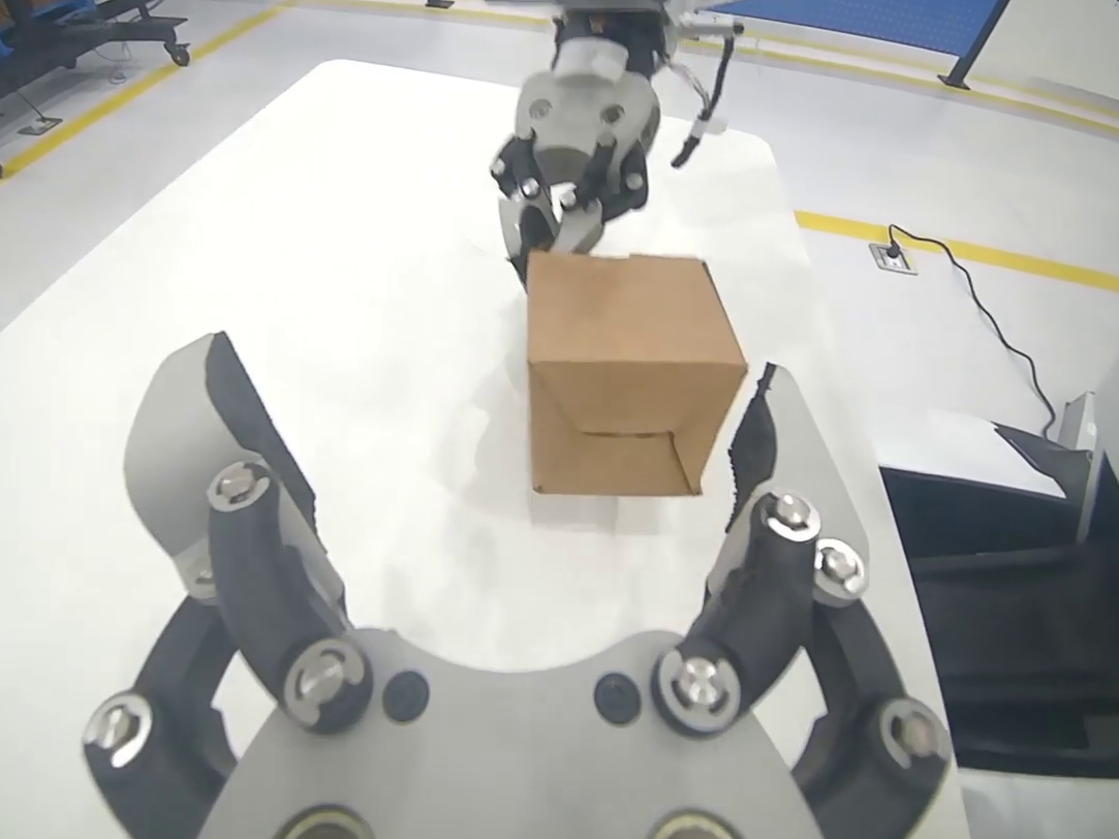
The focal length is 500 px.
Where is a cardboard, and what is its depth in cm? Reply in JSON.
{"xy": [635, 361], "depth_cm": 18.3}
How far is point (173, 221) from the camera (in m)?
0.41
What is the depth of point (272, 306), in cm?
35.7
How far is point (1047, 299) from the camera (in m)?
1.41
